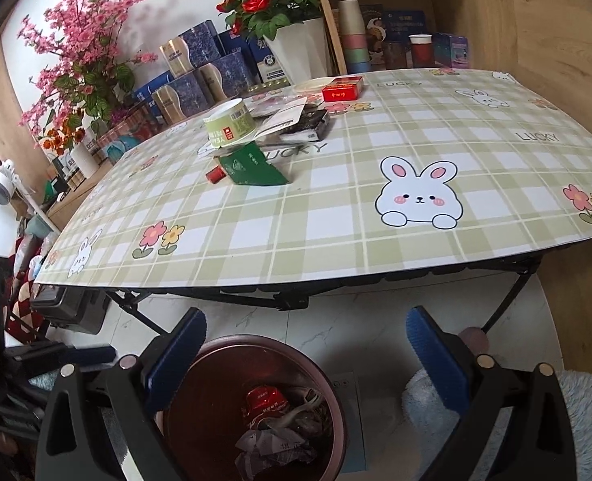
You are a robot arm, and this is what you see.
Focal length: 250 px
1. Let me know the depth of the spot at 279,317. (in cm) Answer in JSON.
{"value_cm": 70.0}
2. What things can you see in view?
Table with a checked cover, bin with rubbish, pink flowers, white vase, blue boxes, roll of tape, green packet, small red box
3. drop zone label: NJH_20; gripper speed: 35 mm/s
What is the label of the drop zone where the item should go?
The drop zone label is NJH_20.
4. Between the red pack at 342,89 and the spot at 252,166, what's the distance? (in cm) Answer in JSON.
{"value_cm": 24.6}
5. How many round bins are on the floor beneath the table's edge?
There is one round bin on the floor.
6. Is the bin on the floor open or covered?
The bin is open, with some rubbish inside.
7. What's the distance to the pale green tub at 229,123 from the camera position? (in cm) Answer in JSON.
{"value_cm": 34.0}
